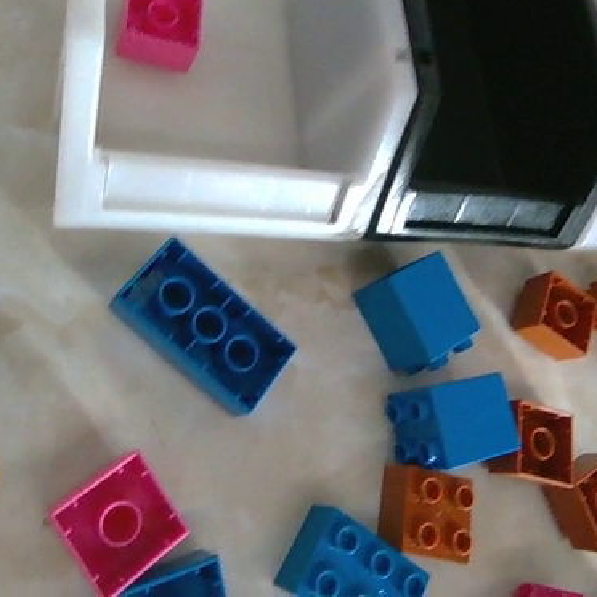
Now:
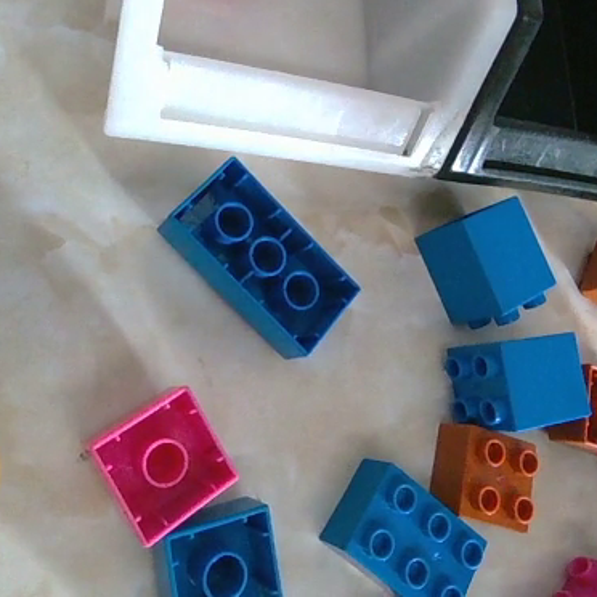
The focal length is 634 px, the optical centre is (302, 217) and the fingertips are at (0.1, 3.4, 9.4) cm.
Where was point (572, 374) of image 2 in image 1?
[500, 411]
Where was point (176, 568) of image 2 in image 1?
out of view
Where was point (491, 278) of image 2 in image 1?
[419, 327]
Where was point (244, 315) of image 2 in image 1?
[192, 379]
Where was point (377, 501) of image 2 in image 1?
[323, 544]
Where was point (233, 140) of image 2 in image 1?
[172, 221]
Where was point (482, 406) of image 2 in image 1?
[418, 447]
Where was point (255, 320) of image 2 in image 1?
[202, 383]
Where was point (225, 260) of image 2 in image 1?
[170, 331]
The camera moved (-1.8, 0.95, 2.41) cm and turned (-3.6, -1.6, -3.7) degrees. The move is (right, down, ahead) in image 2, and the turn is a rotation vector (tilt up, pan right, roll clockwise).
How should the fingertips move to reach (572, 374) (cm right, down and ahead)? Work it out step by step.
Same point in image 1: (500, 411)
Lens distortion: small
With the camera's turn undone = (500, 411) rotated by (3.6, 1.6, 3.7) degrees = (504, 382)
Disparity in x = 504 - 572 = -68 px
Pixels from centre = 504 - 302 = 202 px
Depth = (focal length · move right - pixels from centre · move ahead) / disparity = (634 · (-1.8) - 202 · 2.41) / (-68) = (-1141.2 - 486.82) / (-68) = -1628.02 / (-68) = 23.9 cm
Right of the camera = (x - centre x) · depth / focal length = (572 - 302) · 23.9 / 634 = 10.2 cm
Down from the camera = (y - centre y) · depth / focal length = (374 - 217) · 23.9 / 634 = 5.9 cm
Offset = (right, down, depth) - fingertips = (10.2, 5.9, 23.9) - (0.1, 3.4, 9.4) = (10.1, 2.5, 14.5) cm
Is that point where the fingertips would close? no
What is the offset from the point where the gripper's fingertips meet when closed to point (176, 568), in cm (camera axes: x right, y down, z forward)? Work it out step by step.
Same point in image 1: out of view, so can't triangulate
Estimated depth ≈ 17.8 cm
Right of the camera ≈ -3.6 cm
Down from the camera ≈ 10.0 cm
Offset = (right, down, depth) - fingertips = (-3.6, 10.0, 17.8) - (0.1, 3.4, 9.4) = (-3.7, 6.6, 8.4) cm
Is that point where the fingertips would close? no
